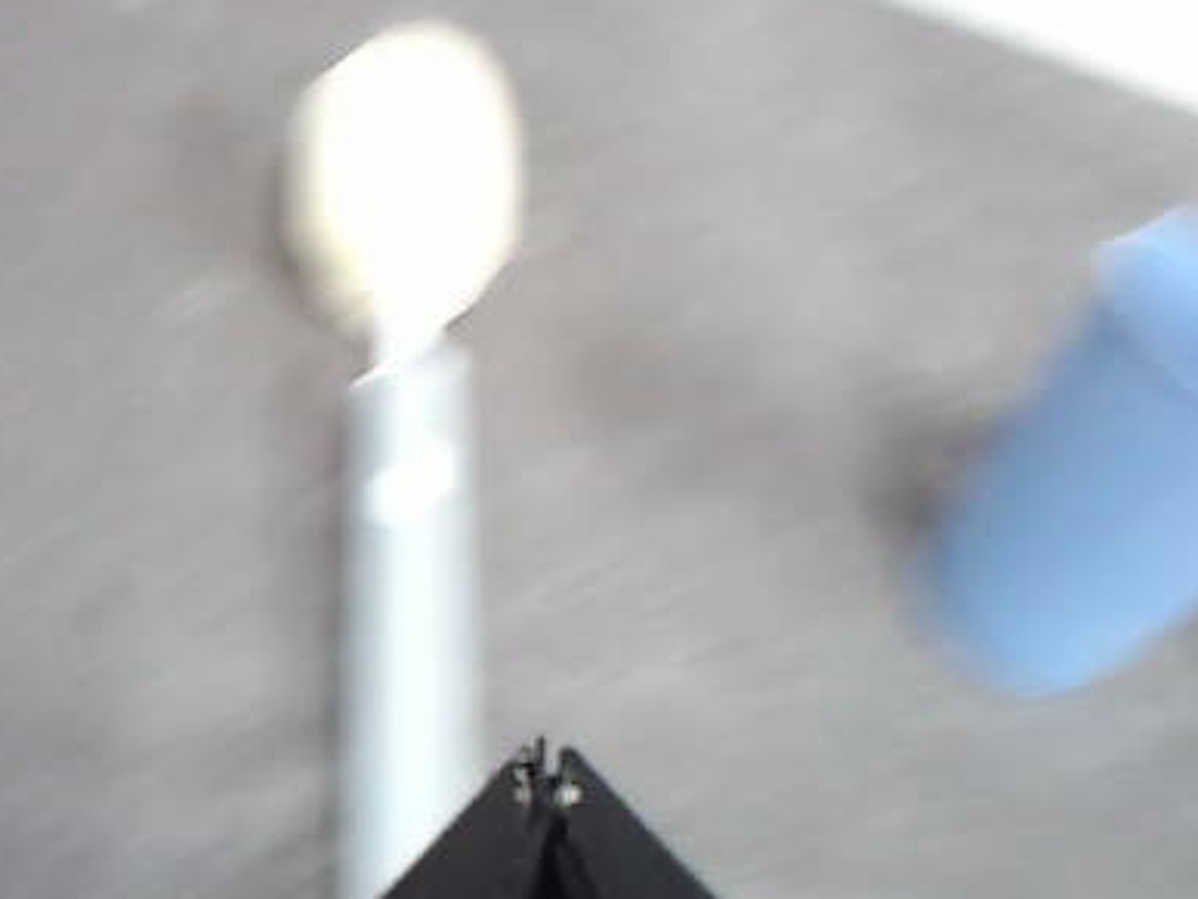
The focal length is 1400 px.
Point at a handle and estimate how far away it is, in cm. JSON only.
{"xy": [415, 761], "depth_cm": 28.0}
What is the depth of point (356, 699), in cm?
28.6
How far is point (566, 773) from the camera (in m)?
0.12
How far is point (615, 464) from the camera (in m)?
0.38
